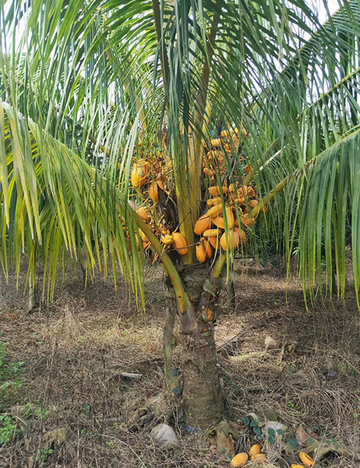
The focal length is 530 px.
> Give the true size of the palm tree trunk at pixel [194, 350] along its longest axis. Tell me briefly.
Probably 3.9 feet.
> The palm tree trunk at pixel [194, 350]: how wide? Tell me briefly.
Something like 1.2 feet.
